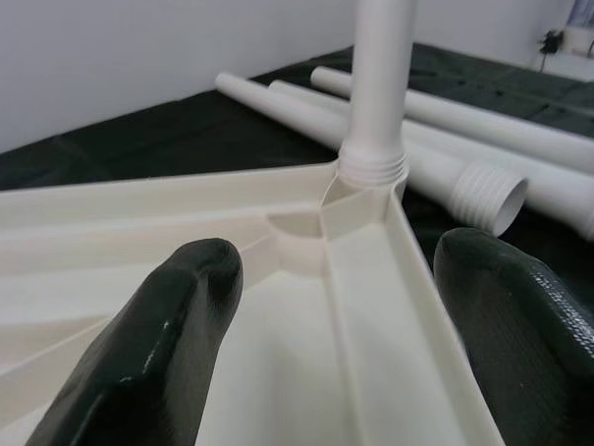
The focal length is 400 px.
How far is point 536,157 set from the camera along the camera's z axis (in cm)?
33.1

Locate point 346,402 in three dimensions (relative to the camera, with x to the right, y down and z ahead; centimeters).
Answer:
(2.3, 8.2, 18.3)

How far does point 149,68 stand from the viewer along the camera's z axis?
464mm

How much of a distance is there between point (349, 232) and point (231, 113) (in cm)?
25.8

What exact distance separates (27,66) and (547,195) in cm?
46.7

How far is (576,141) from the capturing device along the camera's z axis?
0.312 m

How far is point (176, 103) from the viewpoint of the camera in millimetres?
493

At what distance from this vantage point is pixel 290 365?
20.0cm

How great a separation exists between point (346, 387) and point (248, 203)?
153 mm

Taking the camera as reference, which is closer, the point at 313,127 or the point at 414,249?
the point at 414,249

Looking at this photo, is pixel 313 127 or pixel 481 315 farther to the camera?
pixel 313 127

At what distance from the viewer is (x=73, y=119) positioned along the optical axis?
433 mm

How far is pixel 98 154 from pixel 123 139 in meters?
0.036

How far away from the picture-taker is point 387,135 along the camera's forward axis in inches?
11.06

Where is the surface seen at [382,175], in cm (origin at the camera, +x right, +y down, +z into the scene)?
(6.2, -3.4, 29.0)

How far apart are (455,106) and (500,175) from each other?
137 millimetres

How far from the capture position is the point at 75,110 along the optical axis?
0.430 meters

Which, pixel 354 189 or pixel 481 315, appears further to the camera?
pixel 354 189

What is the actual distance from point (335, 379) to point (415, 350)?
4.3 cm

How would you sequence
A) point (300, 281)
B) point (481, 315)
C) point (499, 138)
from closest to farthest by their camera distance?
point (481, 315), point (300, 281), point (499, 138)

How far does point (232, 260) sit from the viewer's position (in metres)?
0.094

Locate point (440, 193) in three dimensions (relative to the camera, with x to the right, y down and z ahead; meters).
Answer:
(0.108, -0.023, 0.300)

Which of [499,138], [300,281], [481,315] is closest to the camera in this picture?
[481,315]
